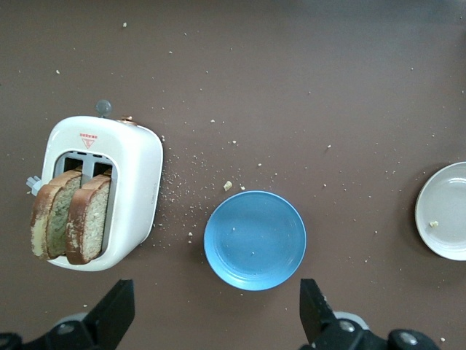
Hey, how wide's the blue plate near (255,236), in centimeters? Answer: Around 19.6 centimeters across.
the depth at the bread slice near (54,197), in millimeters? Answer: Depth: 330 millimeters.
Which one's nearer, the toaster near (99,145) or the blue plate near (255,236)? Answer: The toaster is closer to the camera.
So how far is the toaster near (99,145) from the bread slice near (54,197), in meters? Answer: About 0.091 meters apart.
